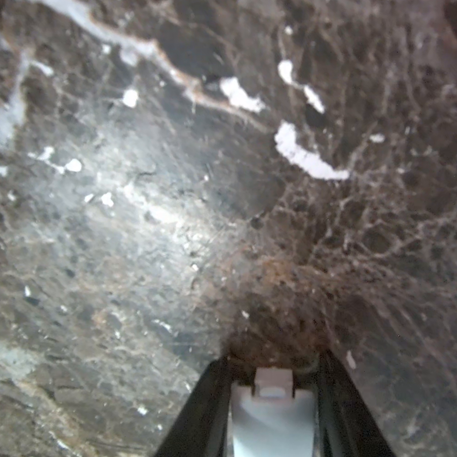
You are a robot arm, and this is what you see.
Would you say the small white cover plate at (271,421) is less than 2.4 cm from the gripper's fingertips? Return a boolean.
True
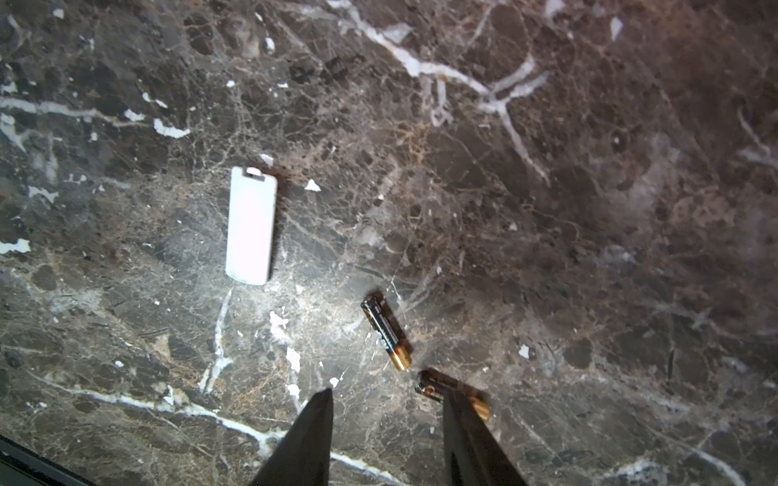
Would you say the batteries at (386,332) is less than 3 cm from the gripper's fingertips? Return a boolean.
False
